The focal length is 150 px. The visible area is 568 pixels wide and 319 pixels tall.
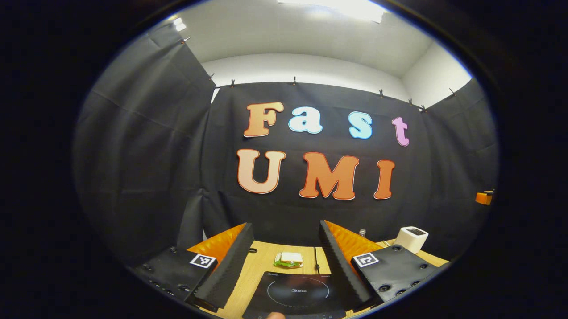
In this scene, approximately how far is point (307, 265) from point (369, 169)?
67.8 centimetres

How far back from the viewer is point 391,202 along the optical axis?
70.3cm

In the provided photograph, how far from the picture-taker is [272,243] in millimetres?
718

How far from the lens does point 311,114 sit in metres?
0.825

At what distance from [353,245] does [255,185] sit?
732 millimetres

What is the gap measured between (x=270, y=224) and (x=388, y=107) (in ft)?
4.055

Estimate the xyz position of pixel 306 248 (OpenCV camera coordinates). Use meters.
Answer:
(0.128, 0.566, 0.646)

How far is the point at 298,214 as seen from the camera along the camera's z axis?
734mm

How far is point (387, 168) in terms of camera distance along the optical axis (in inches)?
28.78

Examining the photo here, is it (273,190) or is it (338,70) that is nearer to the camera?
(273,190)

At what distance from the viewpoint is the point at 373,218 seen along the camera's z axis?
0.697m

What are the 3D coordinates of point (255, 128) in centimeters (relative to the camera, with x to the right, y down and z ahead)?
(-17.0, -21.6, 83.4)

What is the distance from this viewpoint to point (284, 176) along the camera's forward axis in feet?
2.527

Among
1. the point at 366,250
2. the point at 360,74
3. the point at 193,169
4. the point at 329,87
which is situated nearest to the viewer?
the point at 366,250

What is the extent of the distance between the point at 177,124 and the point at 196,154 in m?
0.237

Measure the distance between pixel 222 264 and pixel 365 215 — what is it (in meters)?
0.893

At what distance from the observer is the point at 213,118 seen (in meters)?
0.818

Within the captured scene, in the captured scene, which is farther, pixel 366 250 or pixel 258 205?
pixel 258 205

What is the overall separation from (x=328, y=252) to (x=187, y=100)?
900 millimetres

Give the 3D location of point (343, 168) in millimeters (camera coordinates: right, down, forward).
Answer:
(331, 56, 749)

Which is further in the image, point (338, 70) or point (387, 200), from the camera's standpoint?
point (338, 70)

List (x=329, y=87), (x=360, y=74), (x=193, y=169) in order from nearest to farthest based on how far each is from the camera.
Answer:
(x=193, y=169) → (x=329, y=87) → (x=360, y=74)

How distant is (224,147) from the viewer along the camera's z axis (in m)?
0.834
